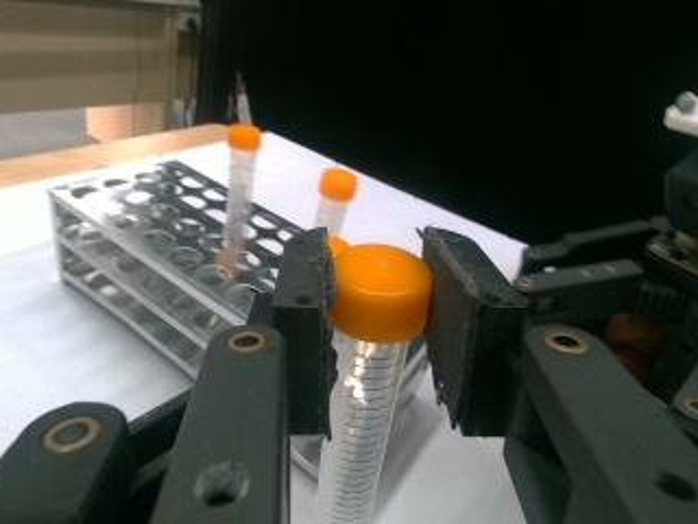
[INFO] point column 494, row 501 z distance from camera: 26.2cm
[INFO] point column 171, row 252 observed depth: 26.4cm
[INFO] point column 81, row 75 or point column 101, row 173 in front: Point column 101, row 173
[INFO] depth of point column 297, row 127: 145.0cm
[INFO] point column 681, row 64 camera distance: 85.5cm
[INFO] point column 171, row 153 camera distance: 55.7cm
[INFO] distance between point column 494, row 501 and point column 681, row 64: 91.4cm
[INFO] 3D dist point column 101, row 173 to point column 297, row 127: 103.3cm
